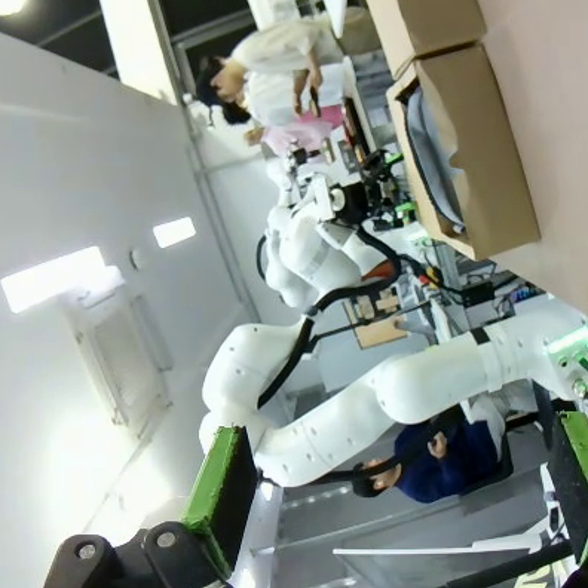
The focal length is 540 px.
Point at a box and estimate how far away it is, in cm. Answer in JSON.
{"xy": [459, 83], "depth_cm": 56.7}
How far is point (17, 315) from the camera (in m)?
2.136
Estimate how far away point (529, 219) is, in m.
0.610
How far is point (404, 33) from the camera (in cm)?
54.8
